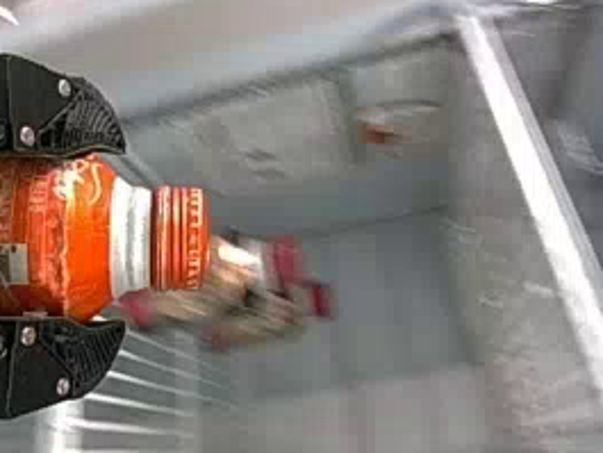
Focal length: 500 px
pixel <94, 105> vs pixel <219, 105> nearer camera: Pixel <94, 105>
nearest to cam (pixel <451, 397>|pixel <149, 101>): Pixel <149, 101>
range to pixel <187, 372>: 44cm
